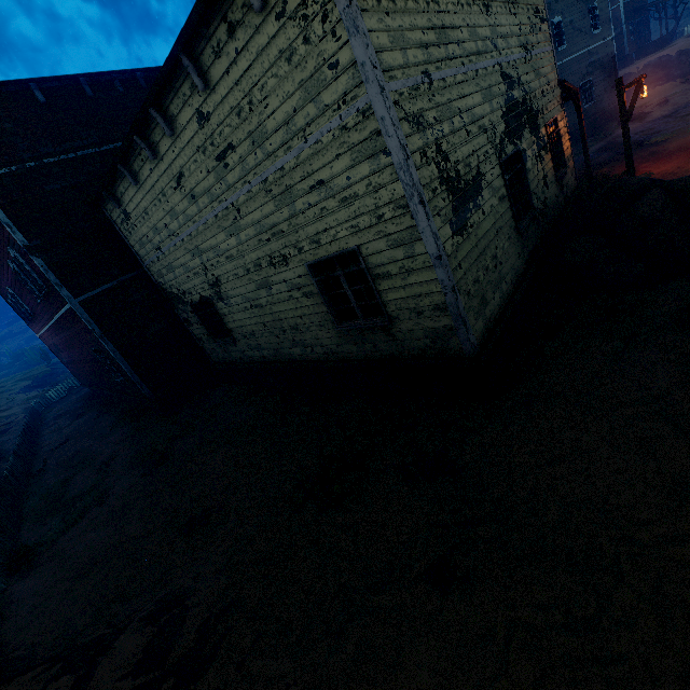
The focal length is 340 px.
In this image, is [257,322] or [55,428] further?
[55,428]

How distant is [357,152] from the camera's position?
15.8ft

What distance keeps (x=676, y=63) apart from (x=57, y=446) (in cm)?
4816

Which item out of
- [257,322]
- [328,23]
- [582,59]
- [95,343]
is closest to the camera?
[328,23]

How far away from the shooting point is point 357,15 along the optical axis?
3.93 metres

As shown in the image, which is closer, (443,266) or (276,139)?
(443,266)

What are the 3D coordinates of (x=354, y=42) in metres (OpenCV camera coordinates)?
(0.11, -3.54, 4.04)

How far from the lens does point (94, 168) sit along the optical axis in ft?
38.5

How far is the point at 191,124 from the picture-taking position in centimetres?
639

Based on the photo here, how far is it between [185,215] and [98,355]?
29.3 ft

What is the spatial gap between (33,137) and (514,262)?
567 inches

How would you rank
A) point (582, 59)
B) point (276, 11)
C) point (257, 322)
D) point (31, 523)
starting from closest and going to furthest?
point (276, 11) < point (257, 322) < point (31, 523) < point (582, 59)

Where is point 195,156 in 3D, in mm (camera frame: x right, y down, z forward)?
(-2960, -3730, 6840)

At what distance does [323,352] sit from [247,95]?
5.01 meters

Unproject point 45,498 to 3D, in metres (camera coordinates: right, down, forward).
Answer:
(-9.97, 5.12, 11.50)

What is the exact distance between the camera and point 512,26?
7.79 metres

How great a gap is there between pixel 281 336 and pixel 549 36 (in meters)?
11.6

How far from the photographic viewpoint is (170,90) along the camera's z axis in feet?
20.2

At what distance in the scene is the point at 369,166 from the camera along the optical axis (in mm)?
4840

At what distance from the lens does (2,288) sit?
62.1 feet

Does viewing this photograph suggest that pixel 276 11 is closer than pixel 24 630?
Yes

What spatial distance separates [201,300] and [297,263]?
4.69 metres

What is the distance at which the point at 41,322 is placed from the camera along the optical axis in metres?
17.9
